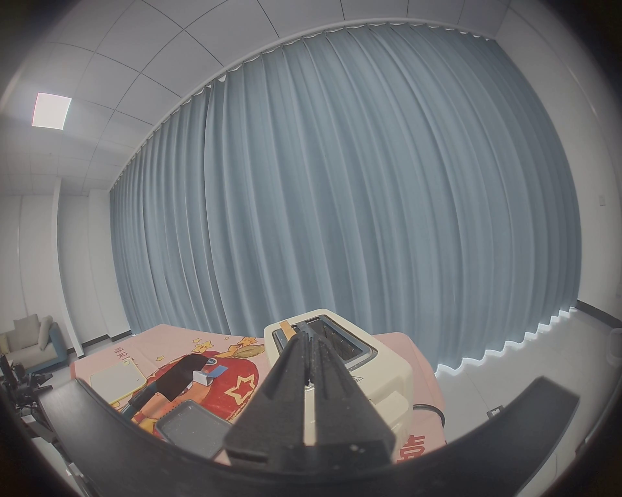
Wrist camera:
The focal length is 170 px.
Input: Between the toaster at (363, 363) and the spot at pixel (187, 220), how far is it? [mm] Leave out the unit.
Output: 1527
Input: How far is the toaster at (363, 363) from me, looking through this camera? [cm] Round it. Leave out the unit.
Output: 15
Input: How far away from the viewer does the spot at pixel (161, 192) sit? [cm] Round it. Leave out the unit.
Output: 132
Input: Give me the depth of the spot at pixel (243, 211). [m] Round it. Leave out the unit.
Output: 1.09
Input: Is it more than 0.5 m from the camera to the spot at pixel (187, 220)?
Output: Yes.
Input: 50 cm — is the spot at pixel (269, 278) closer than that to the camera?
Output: No.
